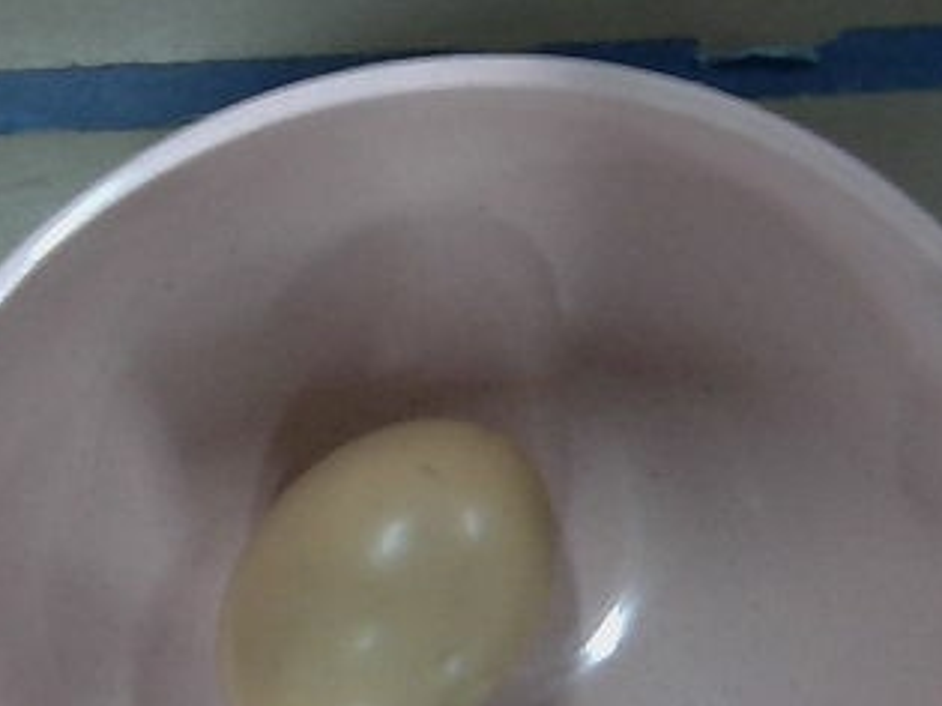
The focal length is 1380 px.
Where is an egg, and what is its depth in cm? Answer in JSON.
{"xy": [390, 587], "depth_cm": 19.2}
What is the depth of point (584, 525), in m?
0.223
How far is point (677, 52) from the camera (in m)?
0.216
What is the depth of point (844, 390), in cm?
18.8
